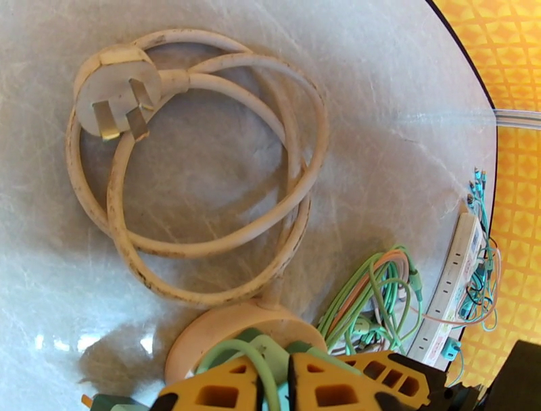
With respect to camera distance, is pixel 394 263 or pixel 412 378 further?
pixel 394 263

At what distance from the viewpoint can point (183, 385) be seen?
6.5 cm

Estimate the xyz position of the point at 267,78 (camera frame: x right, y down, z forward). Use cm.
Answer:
(-0.2, -7.5, 14.2)

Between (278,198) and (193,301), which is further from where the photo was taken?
(278,198)

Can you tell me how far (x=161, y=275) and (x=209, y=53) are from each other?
11.4cm

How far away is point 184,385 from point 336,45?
8.24 inches

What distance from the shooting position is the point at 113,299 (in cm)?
11.8

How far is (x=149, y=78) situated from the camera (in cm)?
8.1

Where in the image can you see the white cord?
(318, 136)

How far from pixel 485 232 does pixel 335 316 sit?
42.2 cm

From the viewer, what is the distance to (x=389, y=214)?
232 mm

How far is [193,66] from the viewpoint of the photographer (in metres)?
0.112

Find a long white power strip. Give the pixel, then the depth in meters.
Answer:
(456,284), 0.320 meters

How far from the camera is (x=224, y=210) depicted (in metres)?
0.145

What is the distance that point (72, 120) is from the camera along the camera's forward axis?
92 mm

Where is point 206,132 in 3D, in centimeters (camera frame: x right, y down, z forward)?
(-3.2, -4.2, 13.2)

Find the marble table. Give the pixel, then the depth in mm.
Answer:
[379,102], 203 mm

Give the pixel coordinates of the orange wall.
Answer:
(514, 55)

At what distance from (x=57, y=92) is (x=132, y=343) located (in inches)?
5.10

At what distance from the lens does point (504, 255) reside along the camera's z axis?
528 mm

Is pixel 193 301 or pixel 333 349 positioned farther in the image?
pixel 333 349
